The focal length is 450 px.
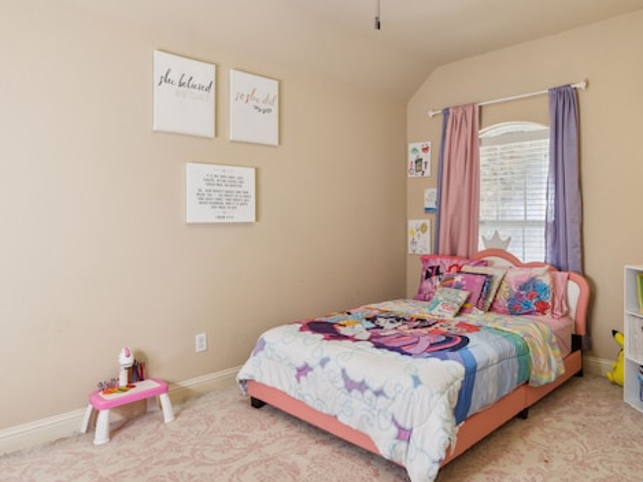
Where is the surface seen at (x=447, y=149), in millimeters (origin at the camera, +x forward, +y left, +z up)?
(4212, -1228, 886)

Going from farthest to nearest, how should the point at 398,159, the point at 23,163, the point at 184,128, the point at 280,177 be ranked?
1. the point at 398,159
2. the point at 280,177
3. the point at 184,128
4. the point at 23,163

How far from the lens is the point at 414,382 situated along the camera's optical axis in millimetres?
2116

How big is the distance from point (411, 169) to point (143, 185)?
8.81ft

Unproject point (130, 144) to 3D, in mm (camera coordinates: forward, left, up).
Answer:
(2952, 1188, 615)

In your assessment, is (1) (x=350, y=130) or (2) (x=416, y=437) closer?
(2) (x=416, y=437)

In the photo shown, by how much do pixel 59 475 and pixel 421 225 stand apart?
3439mm

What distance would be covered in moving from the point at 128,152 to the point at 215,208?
2.20ft

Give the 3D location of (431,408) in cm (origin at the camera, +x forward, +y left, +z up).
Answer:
(202, -50, -76)

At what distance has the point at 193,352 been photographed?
329cm

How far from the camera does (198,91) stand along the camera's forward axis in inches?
124

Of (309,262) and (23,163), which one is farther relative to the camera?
(309,262)

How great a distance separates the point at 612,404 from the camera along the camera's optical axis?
2849 mm

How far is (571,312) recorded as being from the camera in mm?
3344

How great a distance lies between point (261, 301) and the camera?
3613mm

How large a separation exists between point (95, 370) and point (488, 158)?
349 centimetres

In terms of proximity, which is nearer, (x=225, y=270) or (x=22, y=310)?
(x=22, y=310)

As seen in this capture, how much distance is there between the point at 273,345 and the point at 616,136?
9.78ft

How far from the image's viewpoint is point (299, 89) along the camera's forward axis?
375cm

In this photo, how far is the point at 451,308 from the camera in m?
3.30

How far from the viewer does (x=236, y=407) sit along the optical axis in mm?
3076

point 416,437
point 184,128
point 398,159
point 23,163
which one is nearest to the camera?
point 416,437

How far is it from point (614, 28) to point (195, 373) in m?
4.05
